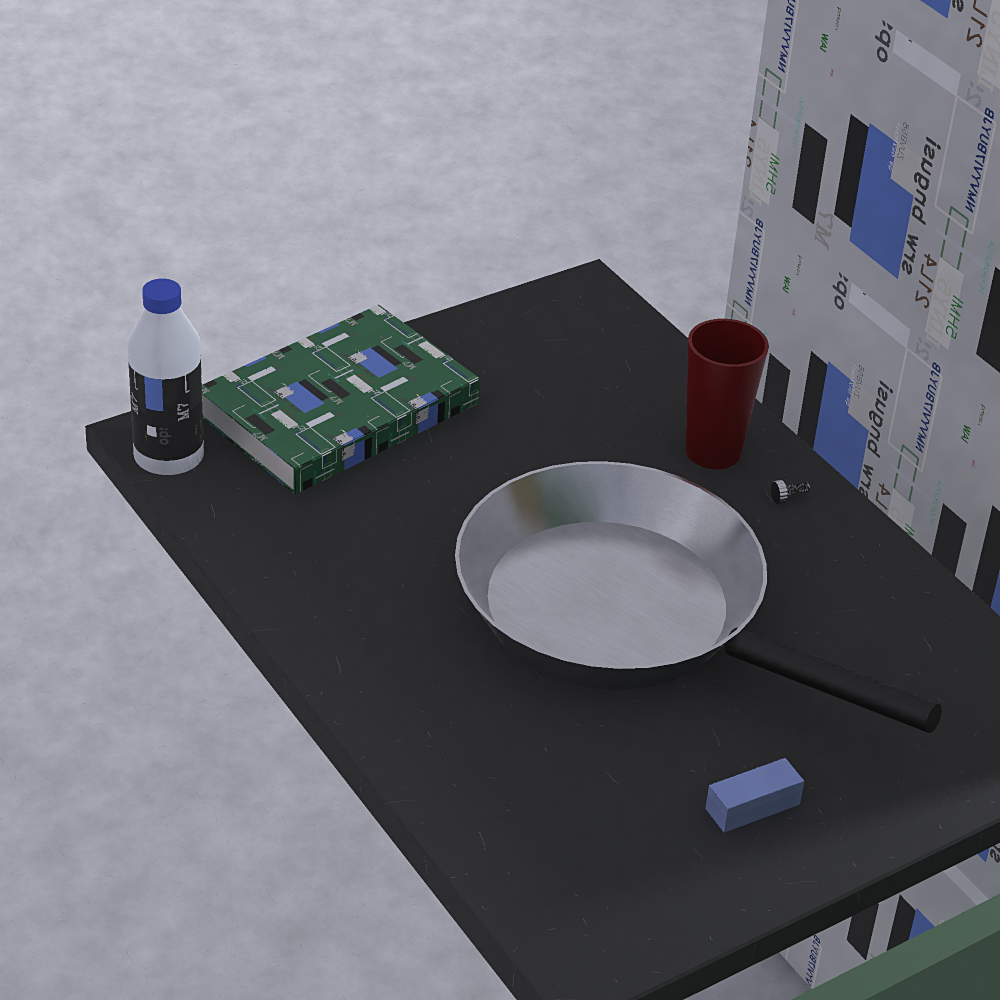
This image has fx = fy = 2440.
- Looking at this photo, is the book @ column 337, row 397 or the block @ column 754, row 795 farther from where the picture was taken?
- The book.
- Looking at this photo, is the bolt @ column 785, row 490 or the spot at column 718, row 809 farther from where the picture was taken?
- The bolt @ column 785, row 490.
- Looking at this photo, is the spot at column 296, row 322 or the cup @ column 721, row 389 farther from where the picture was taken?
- The spot at column 296, row 322.
